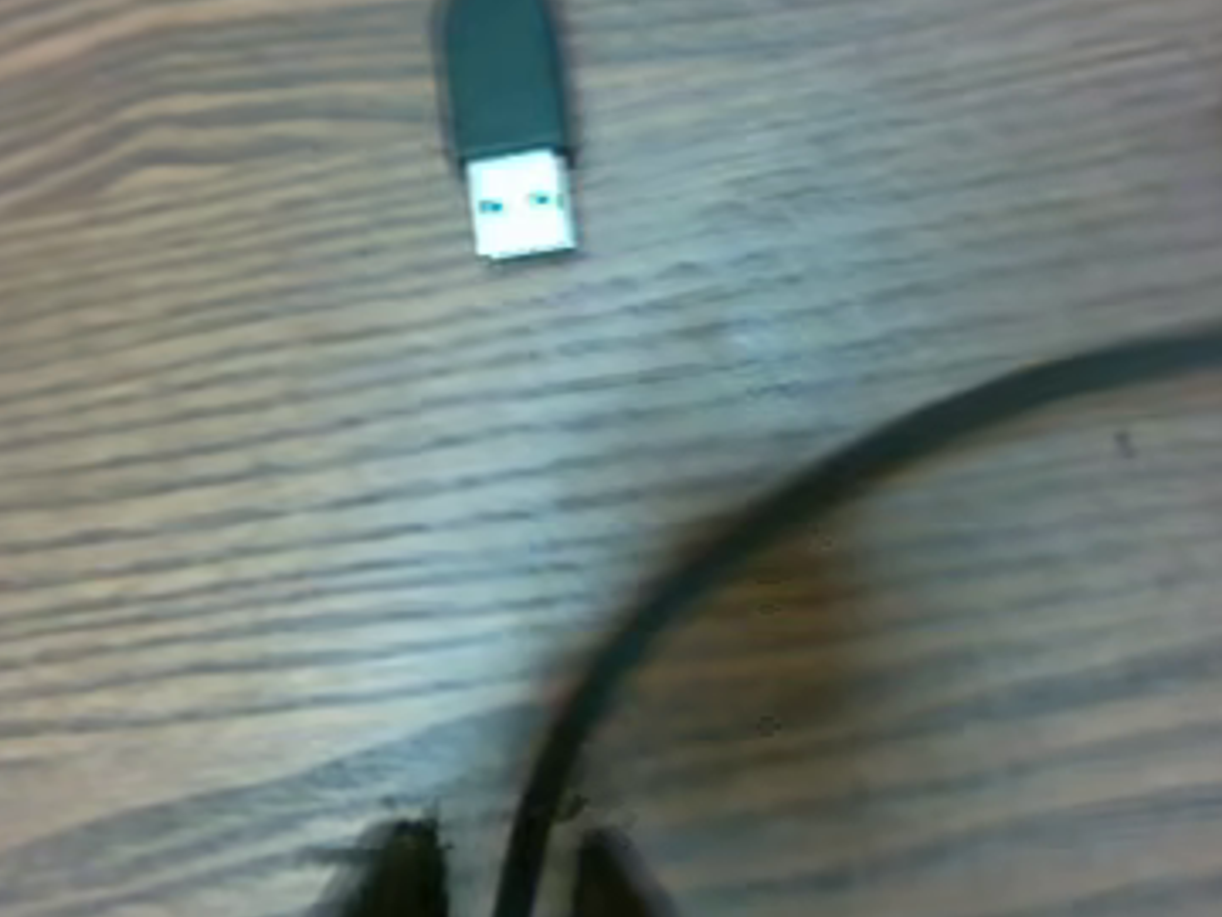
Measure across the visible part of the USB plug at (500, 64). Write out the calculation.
Actual size ≈ 1.7 cm
Opposite edges: (435, 72), (560, 58)
Size in the image = √((560 - 435)² + (72 - 58)²) = 126 px
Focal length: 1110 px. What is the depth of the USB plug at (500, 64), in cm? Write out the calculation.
Distance from the camera = focal length · actual size / size in the image = 1110 · 1.7 / 126 = 15.0 cm
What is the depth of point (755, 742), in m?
0.14
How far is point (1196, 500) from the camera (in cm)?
13.3
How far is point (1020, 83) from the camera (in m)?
0.14
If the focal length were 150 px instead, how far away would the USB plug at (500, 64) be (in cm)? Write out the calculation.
Distance from the camera = focal length · actual size / size in the image = 150 · 1.7 / 126 = 2.0 cm
